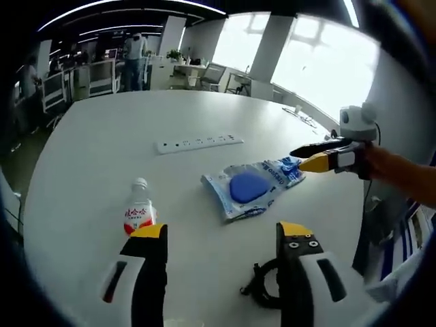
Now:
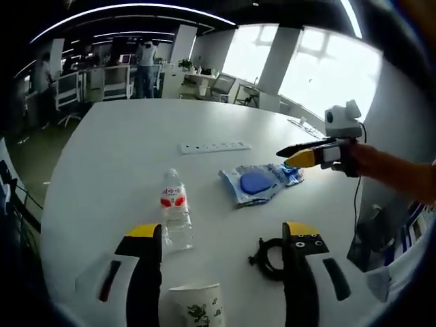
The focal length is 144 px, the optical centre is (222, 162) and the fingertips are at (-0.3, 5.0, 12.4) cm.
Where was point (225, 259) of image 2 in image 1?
[211, 291]
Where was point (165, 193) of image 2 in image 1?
[128, 215]
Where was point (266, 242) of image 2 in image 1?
[263, 267]
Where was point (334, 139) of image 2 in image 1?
[349, 142]
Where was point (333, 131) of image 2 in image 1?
[348, 133]
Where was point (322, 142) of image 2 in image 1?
[335, 144]
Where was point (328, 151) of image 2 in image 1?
[343, 156]
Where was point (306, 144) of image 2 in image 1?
[319, 145]
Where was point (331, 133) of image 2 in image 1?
[345, 134]
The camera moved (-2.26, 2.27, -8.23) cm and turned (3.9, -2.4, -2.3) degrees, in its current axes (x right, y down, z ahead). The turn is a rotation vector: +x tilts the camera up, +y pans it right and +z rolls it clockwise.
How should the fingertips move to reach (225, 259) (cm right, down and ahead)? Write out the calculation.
In image 1: (211, 291)
Lens distortion: too large to triangulate
Estimated depth ≈ 21.9 cm
Right of the camera ≈ 0.6 cm
Down from the camera ≈ 17.8 cm
Offset = (right, down, depth) - fingertips = (0.6, 17.8, 21.9) - (-0.3, 5.0, 12.4) = (0.9, 12.8, 9.5) cm
Between the fingers? no
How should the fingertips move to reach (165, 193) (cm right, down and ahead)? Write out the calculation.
In image 1: (128, 215)
Lens distortion: too large to triangulate
Estimated depth ≈ 24.1 cm
Right of the camera ≈ -10.2 cm
Down from the camera ≈ 5.7 cm
Offset = (right, down, depth) - fingertips = (-10.2, 5.7, 24.1) - (-0.3, 5.0, 12.4) = (-9.9, 0.7, 11.7) cm
Between the fingers? no
